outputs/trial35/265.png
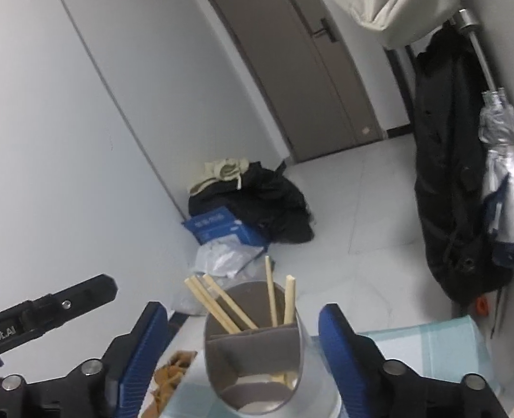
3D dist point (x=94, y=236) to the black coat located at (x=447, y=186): 1.16 m
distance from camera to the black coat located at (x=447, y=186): 0.36 m
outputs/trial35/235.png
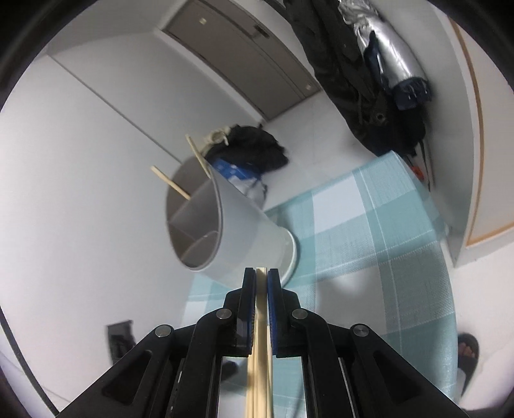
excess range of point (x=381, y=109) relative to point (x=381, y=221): 0.07 m
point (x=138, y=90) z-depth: 1.13 m
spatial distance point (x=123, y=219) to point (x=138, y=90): 1.12 m
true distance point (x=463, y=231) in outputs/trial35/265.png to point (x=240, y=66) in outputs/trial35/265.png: 2.39 m
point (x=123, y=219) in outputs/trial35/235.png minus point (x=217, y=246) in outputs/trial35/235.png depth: 0.73 m
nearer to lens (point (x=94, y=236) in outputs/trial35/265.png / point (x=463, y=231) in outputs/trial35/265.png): Point (x=463, y=231) in outputs/trial35/265.png
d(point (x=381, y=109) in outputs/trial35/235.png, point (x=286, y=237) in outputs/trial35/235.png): 0.28 m
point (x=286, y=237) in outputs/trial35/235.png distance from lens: 0.26 m
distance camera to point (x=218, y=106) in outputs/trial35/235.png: 1.86 m
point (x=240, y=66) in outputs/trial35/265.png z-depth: 2.35 m
